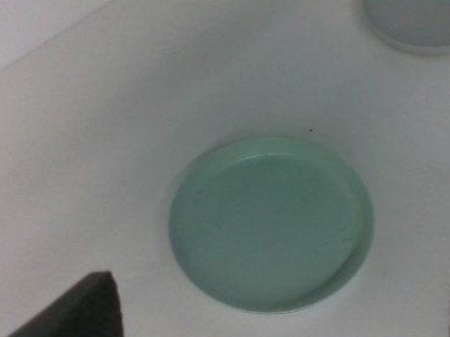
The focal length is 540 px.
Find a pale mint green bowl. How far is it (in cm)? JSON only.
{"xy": [270, 223], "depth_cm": 51.7}
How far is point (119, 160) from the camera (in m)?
0.587
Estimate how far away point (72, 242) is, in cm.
52.6
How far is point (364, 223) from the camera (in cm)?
50.1
